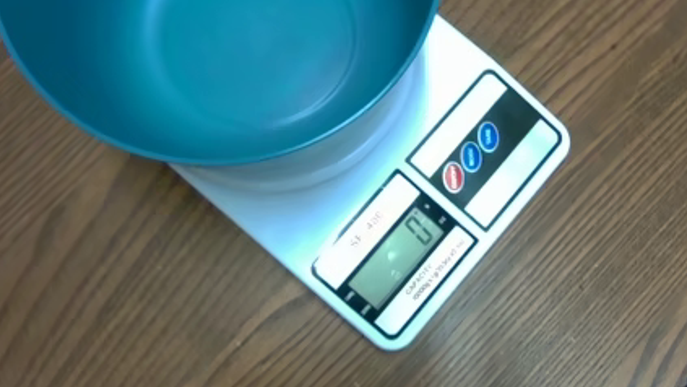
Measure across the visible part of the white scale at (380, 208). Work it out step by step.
True size ≈ 15.1 cm
Edge pixels: (284, 263), (475, 44)
Size in the image = sqrt((475 - 284)^2 + (263 - 44)^2) = 291 px
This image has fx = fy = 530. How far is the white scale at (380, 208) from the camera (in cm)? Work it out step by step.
Distance from the camera = focal length * true size / size in the image = 530 * 15.1 / 291 = 27.5 cm
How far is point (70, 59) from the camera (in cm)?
21.2
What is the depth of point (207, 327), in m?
0.275
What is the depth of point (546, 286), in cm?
28.6
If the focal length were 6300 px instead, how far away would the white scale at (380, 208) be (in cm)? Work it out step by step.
Distance from the camera = focal length * true size / size in the image = 6300 * 15.1 / 291 = 326.9 cm
